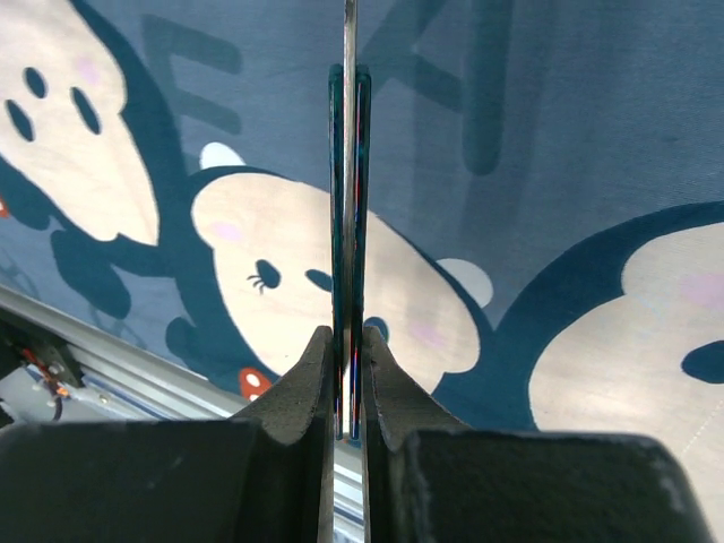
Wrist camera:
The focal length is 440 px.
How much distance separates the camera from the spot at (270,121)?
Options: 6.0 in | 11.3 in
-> 6.0 in
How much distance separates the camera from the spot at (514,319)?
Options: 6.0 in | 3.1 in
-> 6.0 in
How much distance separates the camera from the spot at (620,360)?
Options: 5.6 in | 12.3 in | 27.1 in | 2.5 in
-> 5.6 in
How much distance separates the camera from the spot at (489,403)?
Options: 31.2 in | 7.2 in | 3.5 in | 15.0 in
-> 7.2 in
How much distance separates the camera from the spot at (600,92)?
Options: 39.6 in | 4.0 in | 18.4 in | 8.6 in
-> 4.0 in
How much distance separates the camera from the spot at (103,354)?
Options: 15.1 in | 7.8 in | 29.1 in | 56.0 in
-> 15.1 in
